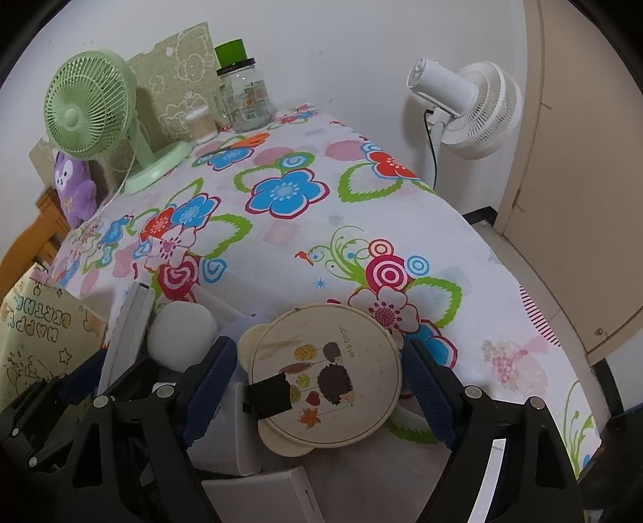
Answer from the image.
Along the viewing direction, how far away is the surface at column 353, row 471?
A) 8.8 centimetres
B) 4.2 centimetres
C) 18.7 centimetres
A)
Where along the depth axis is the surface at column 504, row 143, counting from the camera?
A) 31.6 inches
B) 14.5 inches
B)
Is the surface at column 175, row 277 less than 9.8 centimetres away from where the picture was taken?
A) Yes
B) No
B)
